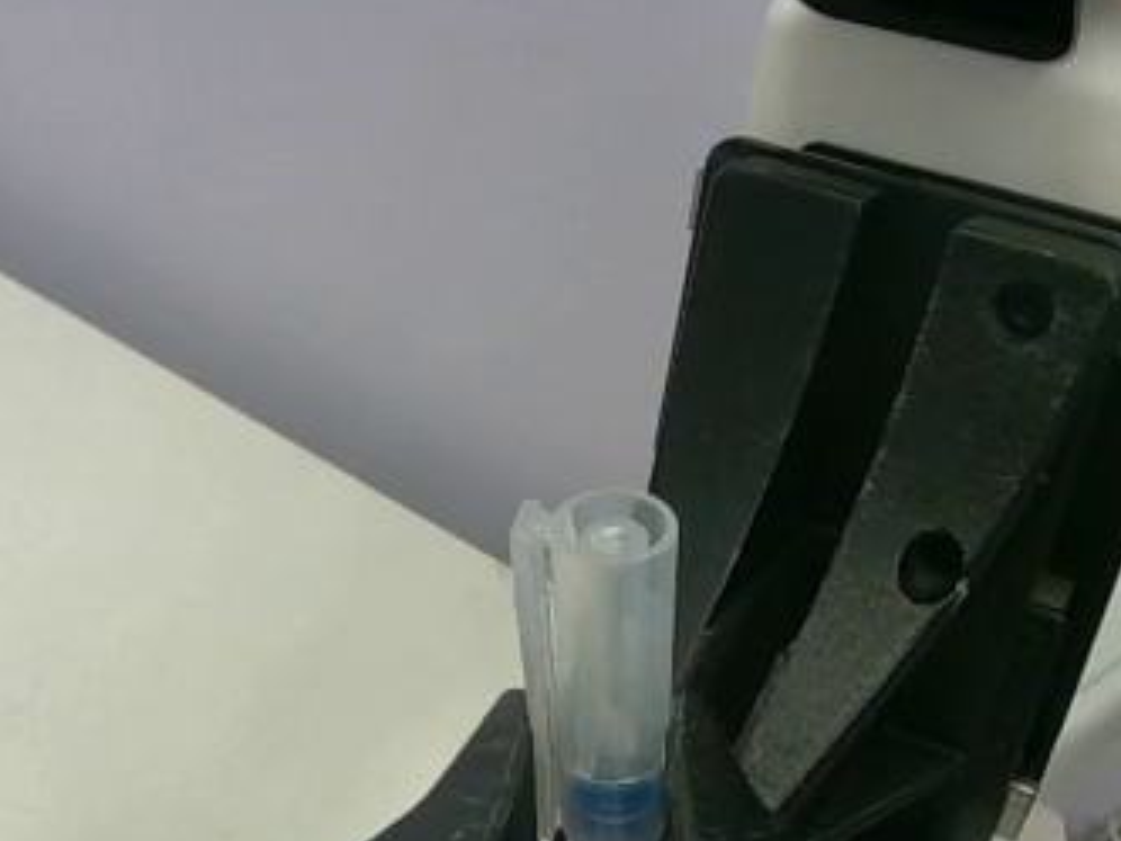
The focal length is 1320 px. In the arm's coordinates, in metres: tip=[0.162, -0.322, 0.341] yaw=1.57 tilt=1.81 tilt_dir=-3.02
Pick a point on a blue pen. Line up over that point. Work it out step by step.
Blue pen: at (602, 656)
Spot straight below the gripper: below the picture
Offset right in the picture ≈ -0.011 m
Offset up in the picture ≈ -0.011 m (as if seen from straight overhead; perspective puts the point's pixel above the landing spot)
Picture right, in the arm's axes = (cos(yaw), sin(yaw)) = (cos(1.57), sin(1.57)) = (0.001, 1.000)
Picture up, in the arm's axes = (-sin(yaw), cos(yaw)) = (-1.000, 0.001)
Move = offset right × picture right + offset up × picture up = -0.011 × (0.001, 1.000) + (-0.011) × (-1.000, 0.001) = (0.011, -0.011) m
Goal = tip + move = (0.162, -0.322) + (0.011, -0.011) = (0.173, -0.333) m
Distance to move = √(0.011² + (-0.011)²) = 0.016 m
Lined up before moving (within 0.02 m)? 0.016 < 0.02, so yes
